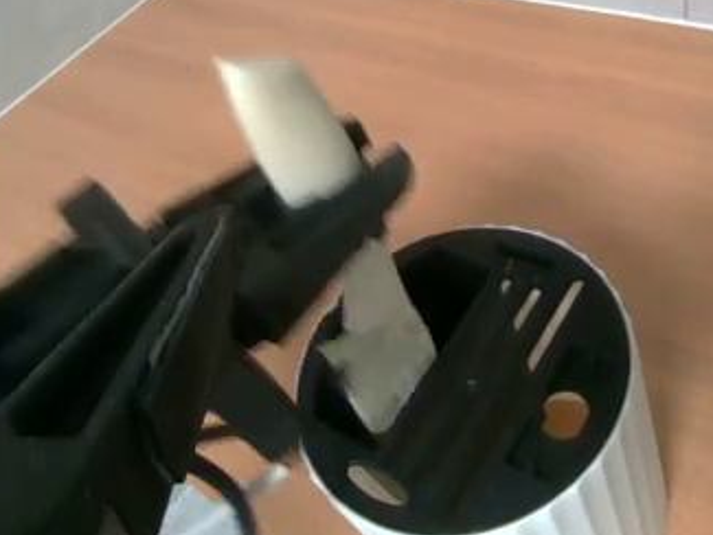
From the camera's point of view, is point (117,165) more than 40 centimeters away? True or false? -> true
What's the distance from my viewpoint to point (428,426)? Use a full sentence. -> Point (428,426) sits 30.4 centimeters from the camera.
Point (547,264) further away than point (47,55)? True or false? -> false
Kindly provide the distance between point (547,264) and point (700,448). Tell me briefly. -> Straight-line distance, point (547,264) to point (700,448): 21.6 centimeters.
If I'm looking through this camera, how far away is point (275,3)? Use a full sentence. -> The z-distance from the camera to point (275,3) is 102.1 centimeters.
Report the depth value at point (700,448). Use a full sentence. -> From the viewpoint of this photo, point (700,448) is 44.7 centimeters away.
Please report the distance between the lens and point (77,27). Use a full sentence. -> The distance between the lens and point (77,27) is 106.7 centimeters.
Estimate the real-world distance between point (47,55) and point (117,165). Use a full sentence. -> The straight-line distance between point (47,55) and point (117,165) is 26.4 centimeters.
